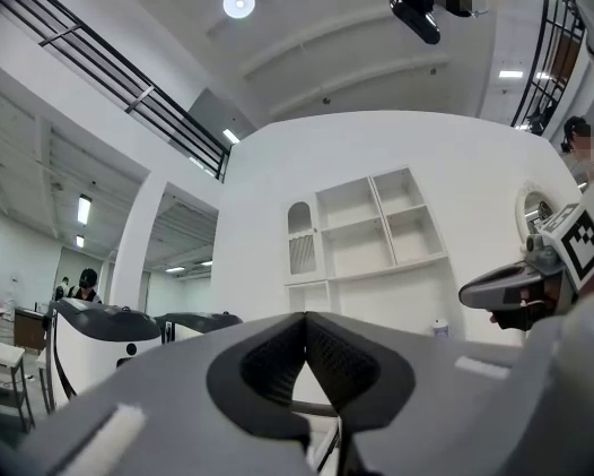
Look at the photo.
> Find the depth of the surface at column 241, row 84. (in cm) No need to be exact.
The surface at column 241, row 84 sits about 331 centimeters away.
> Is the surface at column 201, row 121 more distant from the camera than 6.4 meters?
no
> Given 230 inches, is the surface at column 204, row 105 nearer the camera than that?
yes
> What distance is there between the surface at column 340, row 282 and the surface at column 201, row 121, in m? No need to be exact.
I'd say 4.54 meters.
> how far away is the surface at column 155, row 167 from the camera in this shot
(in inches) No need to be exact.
Roughly 56 inches.
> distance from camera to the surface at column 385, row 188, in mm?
Estimated at 1173 millimeters.
